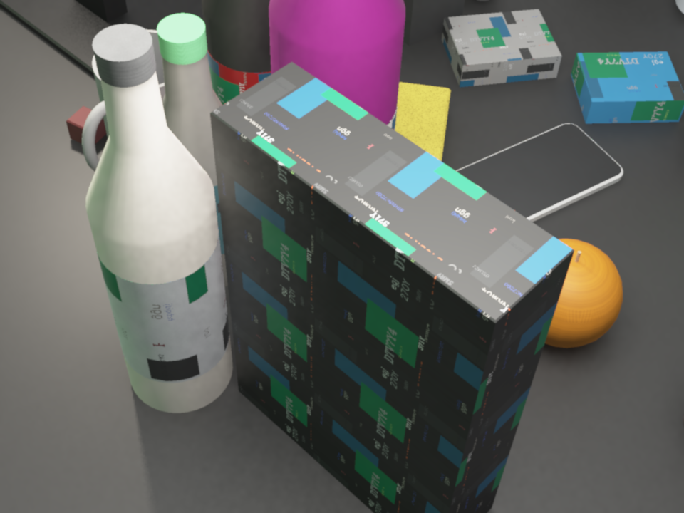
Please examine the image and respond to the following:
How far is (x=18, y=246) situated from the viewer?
0.806 meters

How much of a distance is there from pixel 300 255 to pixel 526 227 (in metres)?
0.127

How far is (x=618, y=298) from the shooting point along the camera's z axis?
0.717 metres

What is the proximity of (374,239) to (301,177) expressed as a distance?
0.050 metres

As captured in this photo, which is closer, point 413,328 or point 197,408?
point 413,328

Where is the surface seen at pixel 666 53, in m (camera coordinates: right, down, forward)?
(0.308, -0.193, 0.941)

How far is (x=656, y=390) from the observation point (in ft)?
2.408

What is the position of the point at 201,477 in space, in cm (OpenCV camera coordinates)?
(-9.6, 15.1, 68.0)

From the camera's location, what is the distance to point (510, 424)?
0.568 metres

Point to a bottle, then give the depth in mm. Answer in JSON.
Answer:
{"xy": [157, 237], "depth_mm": 567}

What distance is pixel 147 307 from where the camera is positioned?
2.015 ft

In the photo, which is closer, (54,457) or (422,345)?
(422,345)

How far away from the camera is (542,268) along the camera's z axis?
1.485ft

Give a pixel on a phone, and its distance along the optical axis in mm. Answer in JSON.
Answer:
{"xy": [546, 172], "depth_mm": 864}

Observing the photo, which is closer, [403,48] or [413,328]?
[413,328]

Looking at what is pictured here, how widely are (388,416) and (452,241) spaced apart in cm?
14.4

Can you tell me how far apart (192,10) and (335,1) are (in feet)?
1.414

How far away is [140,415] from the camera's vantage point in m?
0.710

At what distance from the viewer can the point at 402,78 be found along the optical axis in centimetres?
95.1
